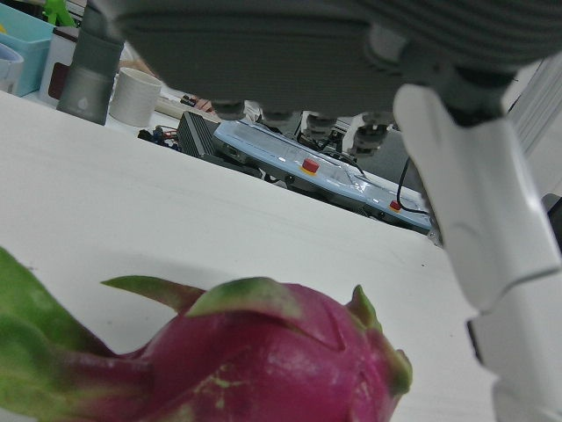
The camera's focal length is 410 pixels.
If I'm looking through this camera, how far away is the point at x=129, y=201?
Roughly 39.7 centimeters.

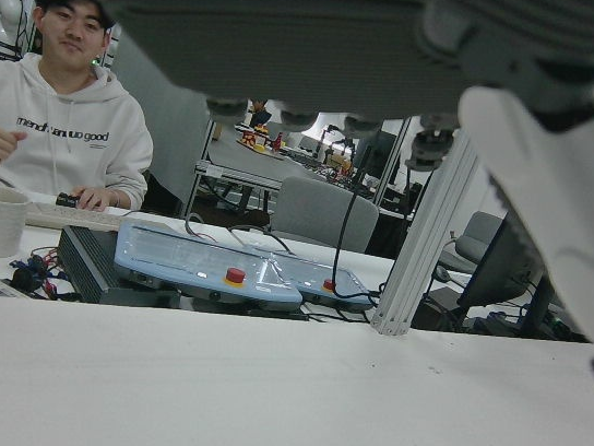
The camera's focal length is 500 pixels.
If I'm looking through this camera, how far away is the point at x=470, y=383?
Roughly 77.2 centimeters.

